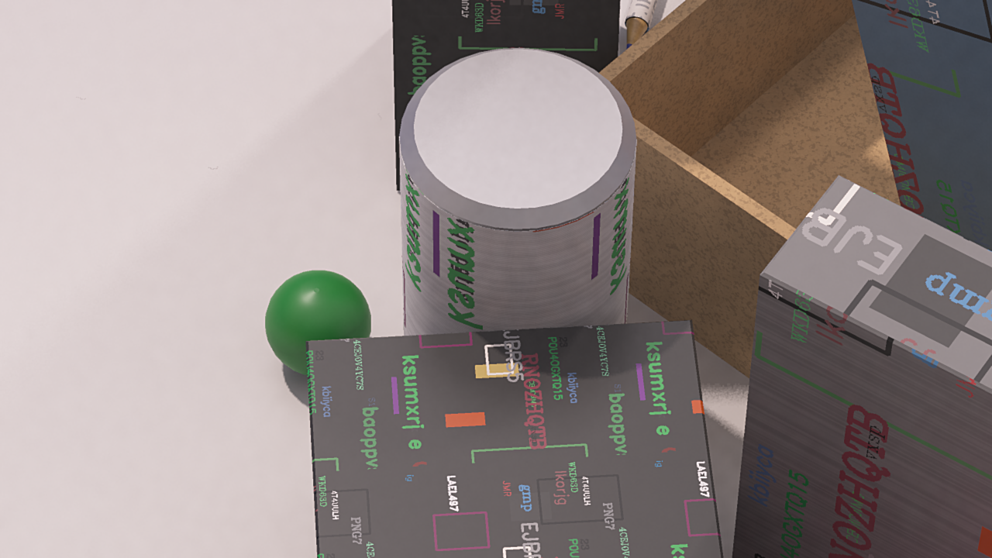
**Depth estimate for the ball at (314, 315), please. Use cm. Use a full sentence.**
The camera's distance to the ball at (314, 315) comes out to 112.5 cm.

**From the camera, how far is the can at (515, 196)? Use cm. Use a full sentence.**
From where the picture was taken, the can at (515, 196) is about 103.5 cm away.

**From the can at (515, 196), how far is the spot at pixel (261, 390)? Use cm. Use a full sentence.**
The estimated distance from the spot at pixel (261, 390) to the can at (515, 196) is 14.5 cm.

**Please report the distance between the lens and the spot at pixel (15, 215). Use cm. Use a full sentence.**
The estimated depth of the spot at pixel (15, 215) from the camera is 118.7 cm.

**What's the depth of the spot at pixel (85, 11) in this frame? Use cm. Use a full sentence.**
The spot at pixel (85, 11) is at a depth of 124.0 cm.

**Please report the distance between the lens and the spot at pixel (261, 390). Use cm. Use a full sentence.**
From the lens, the spot at pixel (261, 390) is about 114.5 cm away.

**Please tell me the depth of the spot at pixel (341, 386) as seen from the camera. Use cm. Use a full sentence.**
Looking through the camera, the spot at pixel (341, 386) is about 105.5 cm away.

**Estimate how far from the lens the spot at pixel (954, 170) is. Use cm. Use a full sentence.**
The z-distance from the camera to the spot at pixel (954, 170) is 109.8 cm.

